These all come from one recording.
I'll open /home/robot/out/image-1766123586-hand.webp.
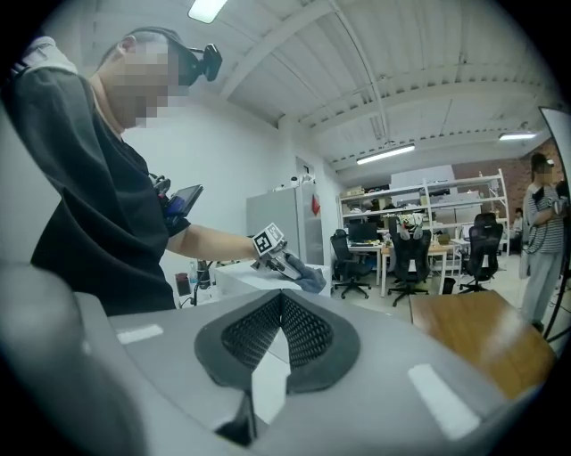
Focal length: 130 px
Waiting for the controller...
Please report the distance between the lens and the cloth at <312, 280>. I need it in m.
Approximately 0.38 m.
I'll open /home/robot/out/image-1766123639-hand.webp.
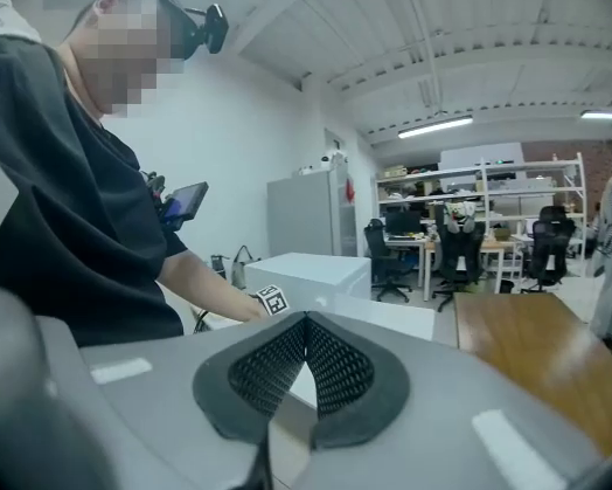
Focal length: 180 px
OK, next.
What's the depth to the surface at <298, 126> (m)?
That's 1.67 m.
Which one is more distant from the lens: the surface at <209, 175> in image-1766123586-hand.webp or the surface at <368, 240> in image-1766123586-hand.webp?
That would be the surface at <368, 240> in image-1766123586-hand.webp.
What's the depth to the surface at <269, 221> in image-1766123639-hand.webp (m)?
The surface at <269, 221> in image-1766123639-hand.webp sits about 1.31 m away.
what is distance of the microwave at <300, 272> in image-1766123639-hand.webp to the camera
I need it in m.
The camera is 0.61 m from the microwave at <300, 272> in image-1766123639-hand.webp.
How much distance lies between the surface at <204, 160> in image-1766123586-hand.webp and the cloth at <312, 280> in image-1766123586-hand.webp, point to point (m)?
Just about 1.29 m.
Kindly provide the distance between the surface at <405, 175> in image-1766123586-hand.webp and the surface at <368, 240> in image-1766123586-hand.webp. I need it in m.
Looks like 3.26 m.
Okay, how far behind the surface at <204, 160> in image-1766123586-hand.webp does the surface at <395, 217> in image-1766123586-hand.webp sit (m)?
Just about 0.54 m.
